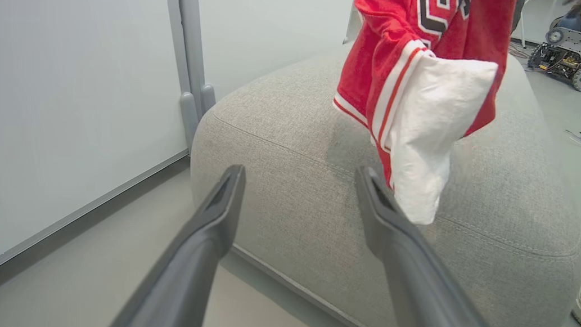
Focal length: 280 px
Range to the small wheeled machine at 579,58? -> 172.2 cm
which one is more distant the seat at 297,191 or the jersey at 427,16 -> The seat
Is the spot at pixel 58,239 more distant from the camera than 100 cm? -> No
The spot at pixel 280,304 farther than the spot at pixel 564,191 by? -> 20.9 cm
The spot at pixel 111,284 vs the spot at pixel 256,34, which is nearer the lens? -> The spot at pixel 111,284
